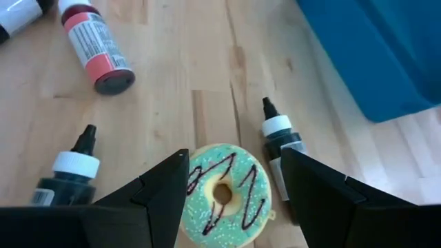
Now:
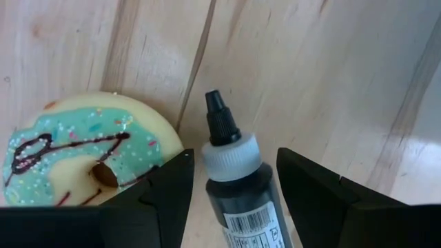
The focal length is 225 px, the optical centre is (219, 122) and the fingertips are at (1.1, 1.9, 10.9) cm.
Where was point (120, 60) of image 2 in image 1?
[202, 135]
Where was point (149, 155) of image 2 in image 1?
[249, 159]
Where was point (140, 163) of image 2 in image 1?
[246, 165]
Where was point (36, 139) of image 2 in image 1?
[194, 170]
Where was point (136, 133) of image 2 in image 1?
[238, 151]
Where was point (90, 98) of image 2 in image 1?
[208, 145]
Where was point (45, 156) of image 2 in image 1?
[200, 178]
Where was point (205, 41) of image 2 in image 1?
[237, 118]
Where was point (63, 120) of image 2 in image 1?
[205, 156]
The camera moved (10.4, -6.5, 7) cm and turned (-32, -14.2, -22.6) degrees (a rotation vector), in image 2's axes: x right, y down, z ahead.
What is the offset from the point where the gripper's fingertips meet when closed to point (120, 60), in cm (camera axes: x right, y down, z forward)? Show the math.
Match in image 1: (202, 135)
Lens distortion: small
Corrected for the turn = (202, 135) rotated by (32, 14.2, 22.6) degrees = (283, 4)
Parallax in x = 283 - 120 = 163 px
Pixels from centre = 283 - 219 = 64 px
Depth = (focal length * move right - pixels from centre * move ahead) / parallax = (225 * 10.4 - 64 * 7) / 163 = (2340 - 448) / 163 = 1892 / 163 = 11.6 cm
Right of the camera = (x - centre x) * depth / focal length = (120 - 219) * 11.6 / 225 = -5.1 cm
Down from the camera = (y - centre y) * depth / focal length = (60 - 122) * 11.6 / 225 = -3.2 cm
From the fingertips = (right, down, depth) - fingertips = (-5.1, -3.2, 11.6) - (1.1, 1.9, 10.9) = (-6.2, -5.1, 0.7) cm
Between the fingers? no
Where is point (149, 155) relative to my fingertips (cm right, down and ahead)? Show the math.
Match in image 1: (249, 159)
Lens distortion: small
Corrected for the turn = (249, 159) rotated by (32, 14.2, 22.6) degrees = (320, 52)
Parallax in x = 320 - 149 = 171 px
Pixels from centre = 320 - 219 = 101 px
Depth = (focal length * move right - pixels from centre * move ahead) / parallax = (225 * 10.4 - 101 * 7) / 171 = (2340 - 707) / 171 = 1633 / 171 = 9.5 cm
Right of the camera = (x - centre x) * depth / focal length = (149 - 219) * 9.5 / 225 = -3.0 cm
Down from the camera = (y - centre y) * depth / focal length = (155 - 122) * 9.5 / 225 = 1.4 cm
From the fingertips = (right, down, depth) - fingertips = (-3.0, 1.4, 9.5) - (1.1, 1.9, 10.9) = (-4.1, -0.5, -1.4) cm
Between the fingers? maybe
